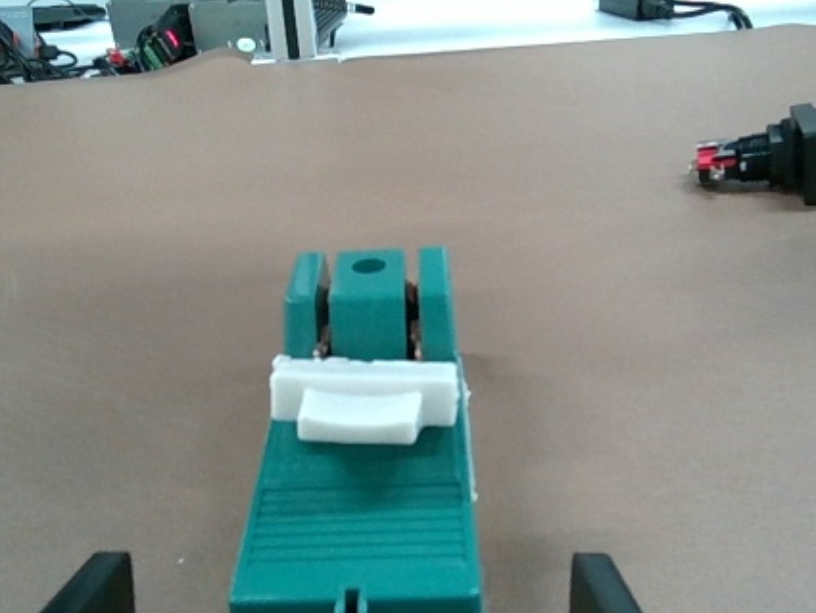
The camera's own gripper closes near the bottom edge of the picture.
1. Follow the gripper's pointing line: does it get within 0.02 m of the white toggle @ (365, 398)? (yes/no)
No
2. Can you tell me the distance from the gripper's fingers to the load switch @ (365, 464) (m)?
Approximately 0.034 m
